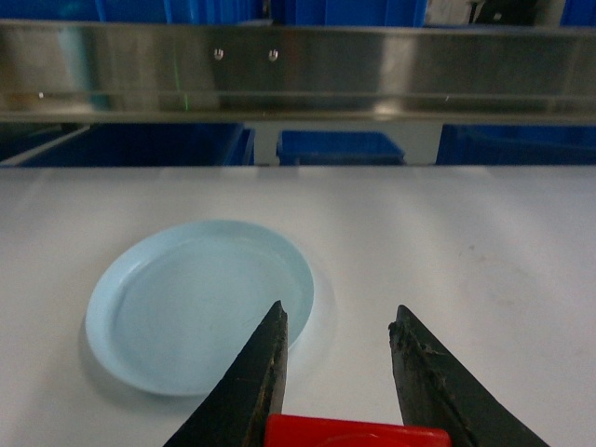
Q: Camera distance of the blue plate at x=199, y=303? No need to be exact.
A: Somewhere near 32 cm.
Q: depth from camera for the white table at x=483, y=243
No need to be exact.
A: Roughly 41 cm.
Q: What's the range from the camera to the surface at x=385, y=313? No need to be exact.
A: That's 33 cm.
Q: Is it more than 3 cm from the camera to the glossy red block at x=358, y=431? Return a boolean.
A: true
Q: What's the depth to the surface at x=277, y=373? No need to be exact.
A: About 8 cm from the camera.
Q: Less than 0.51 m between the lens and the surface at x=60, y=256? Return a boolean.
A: true
